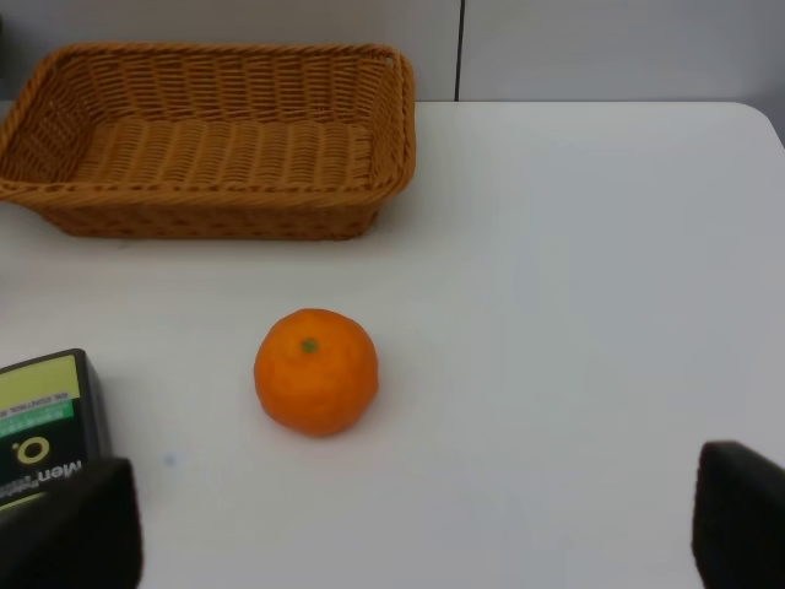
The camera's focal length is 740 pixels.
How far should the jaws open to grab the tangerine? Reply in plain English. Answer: It measures about 0.071 metres.
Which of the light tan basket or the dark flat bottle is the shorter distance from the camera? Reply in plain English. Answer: That's the dark flat bottle.
